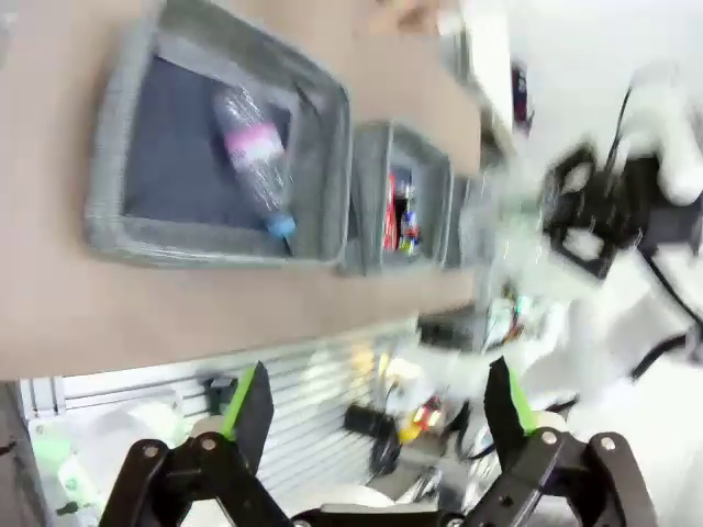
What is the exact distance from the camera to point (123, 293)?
0.32 m

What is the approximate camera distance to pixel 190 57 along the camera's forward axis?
0.34 metres

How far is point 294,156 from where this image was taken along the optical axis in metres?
0.49

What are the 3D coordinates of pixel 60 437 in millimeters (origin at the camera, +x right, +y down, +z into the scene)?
(-365, 207, 363)

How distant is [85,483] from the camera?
0.34 metres

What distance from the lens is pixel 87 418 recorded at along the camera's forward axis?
40.0 centimetres

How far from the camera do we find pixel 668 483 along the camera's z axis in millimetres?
2580

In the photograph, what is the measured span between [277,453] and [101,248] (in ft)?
1.96

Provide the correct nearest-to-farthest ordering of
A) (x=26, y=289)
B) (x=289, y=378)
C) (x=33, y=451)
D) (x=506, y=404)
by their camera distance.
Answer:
1. (x=506, y=404)
2. (x=26, y=289)
3. (x=33, y=451)
4. (x=289, y=378)

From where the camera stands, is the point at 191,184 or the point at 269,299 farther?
the point at 269,299

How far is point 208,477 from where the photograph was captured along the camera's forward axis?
89mm

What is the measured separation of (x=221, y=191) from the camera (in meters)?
0.41

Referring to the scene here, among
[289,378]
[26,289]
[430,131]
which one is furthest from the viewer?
[430,131]

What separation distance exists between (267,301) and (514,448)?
1.352 feet

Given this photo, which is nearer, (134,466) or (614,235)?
(134,466)

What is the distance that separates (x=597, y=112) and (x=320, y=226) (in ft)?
11.49

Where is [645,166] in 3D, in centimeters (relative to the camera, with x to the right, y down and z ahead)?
(22.8, -8.2, 24.8)

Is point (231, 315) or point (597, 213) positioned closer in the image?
point (597, 213)

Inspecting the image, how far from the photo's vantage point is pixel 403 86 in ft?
2.41

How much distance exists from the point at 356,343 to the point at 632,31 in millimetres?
2790

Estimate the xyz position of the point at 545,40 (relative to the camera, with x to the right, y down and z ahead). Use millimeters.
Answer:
(1378, -1672, 2325)

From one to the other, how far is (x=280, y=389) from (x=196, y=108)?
538mm

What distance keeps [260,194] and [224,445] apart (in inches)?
13.61
